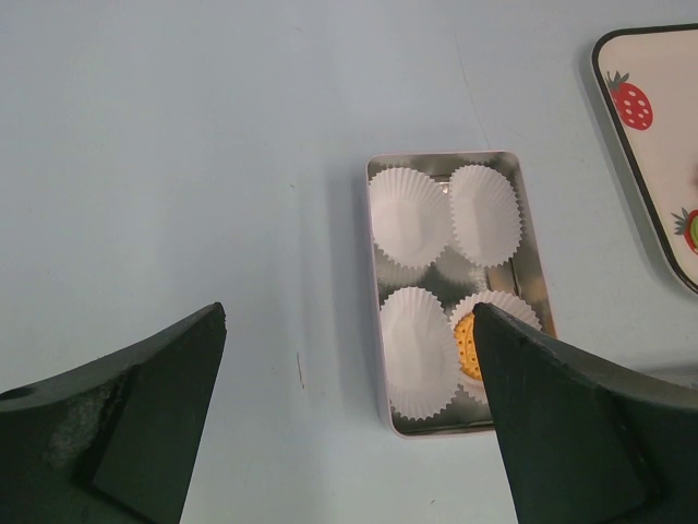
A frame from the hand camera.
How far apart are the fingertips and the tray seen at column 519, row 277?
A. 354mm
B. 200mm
B
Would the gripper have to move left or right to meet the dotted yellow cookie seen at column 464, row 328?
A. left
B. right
B
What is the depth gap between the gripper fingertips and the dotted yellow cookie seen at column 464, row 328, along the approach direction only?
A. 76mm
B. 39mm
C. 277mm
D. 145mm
A
